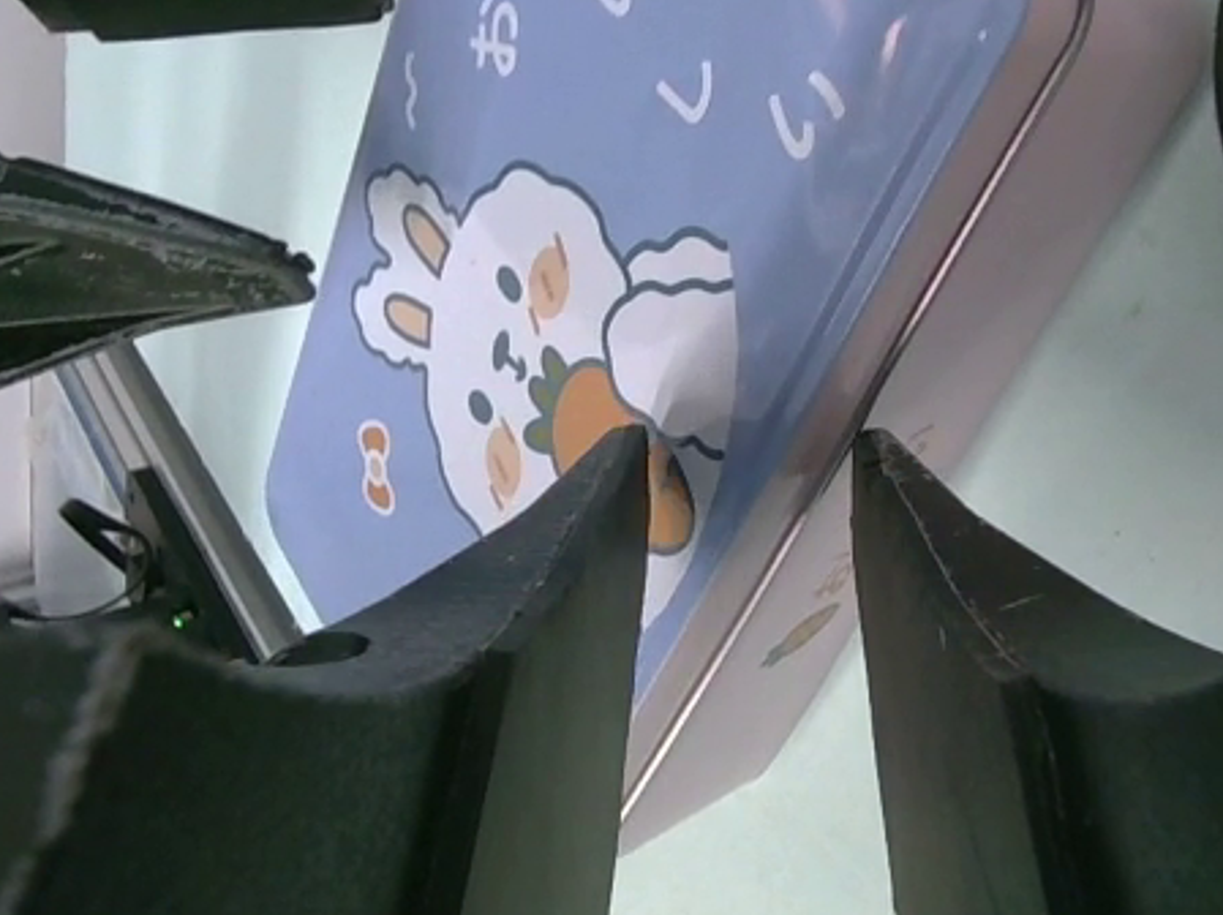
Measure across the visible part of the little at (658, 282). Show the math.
Actual size ~ 11.9 cm
Endpoints: (365, 123), (963, 448)
Apparent size = sqrt((963 - 365)**2 + (448 - 123)**2) = 681 px
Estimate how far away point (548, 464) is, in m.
0.17
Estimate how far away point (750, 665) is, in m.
0.17
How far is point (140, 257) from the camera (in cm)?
16.6
